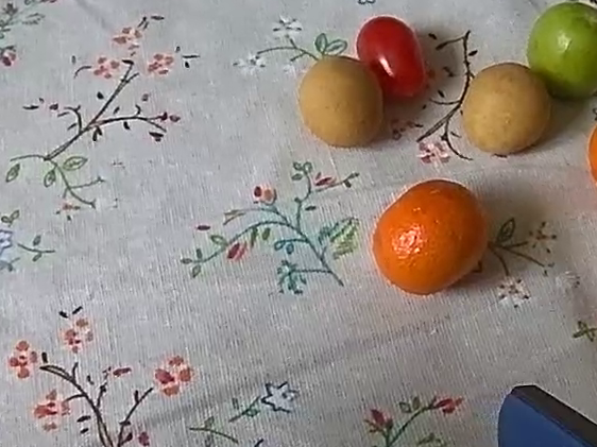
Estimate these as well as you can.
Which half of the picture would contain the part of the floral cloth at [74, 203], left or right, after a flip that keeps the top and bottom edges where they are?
right

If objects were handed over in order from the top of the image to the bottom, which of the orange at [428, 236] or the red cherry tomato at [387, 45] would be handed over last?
the orange

